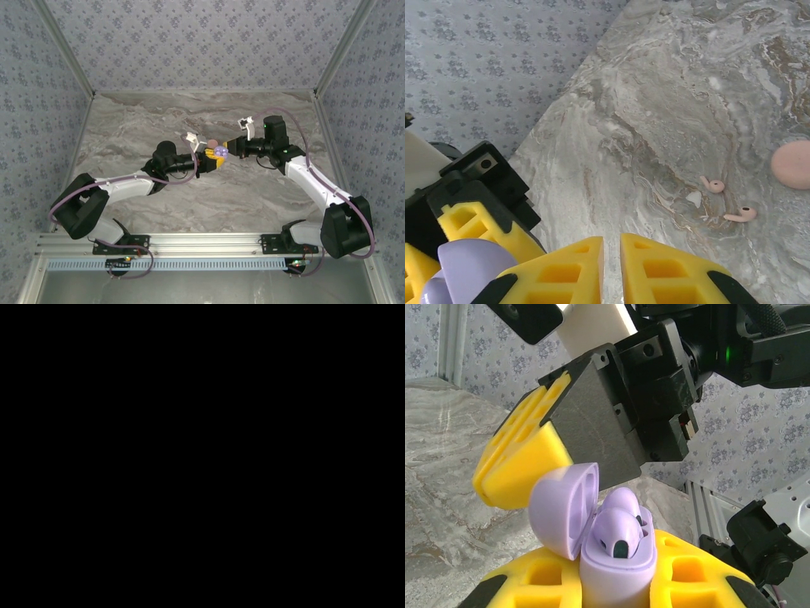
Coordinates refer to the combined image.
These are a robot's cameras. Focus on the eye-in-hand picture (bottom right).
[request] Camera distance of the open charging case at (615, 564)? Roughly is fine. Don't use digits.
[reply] six centimetres
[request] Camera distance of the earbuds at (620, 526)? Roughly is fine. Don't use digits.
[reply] six centimetres
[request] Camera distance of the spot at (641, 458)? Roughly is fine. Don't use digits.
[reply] fourteen centimetres
